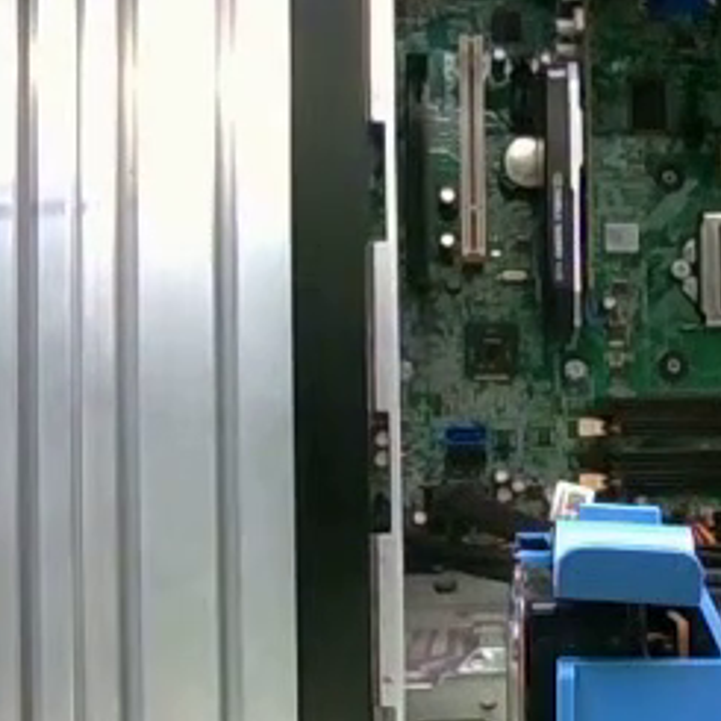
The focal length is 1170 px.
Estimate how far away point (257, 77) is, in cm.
46.9
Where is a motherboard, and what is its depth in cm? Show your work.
Pixel: (693, 266)
Opposite edges: (670, 505), (702, 0)
Size in the image = sqrt((702 - 670)**2 + (505 - 0)**2) = 506 px
Actual size ~ 20.1 cm
Depth = focal length * actual size / size in the image = 1170 * 20.1 / 506 = 46.5 cm
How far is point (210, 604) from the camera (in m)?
0.460
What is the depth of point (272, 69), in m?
0.469
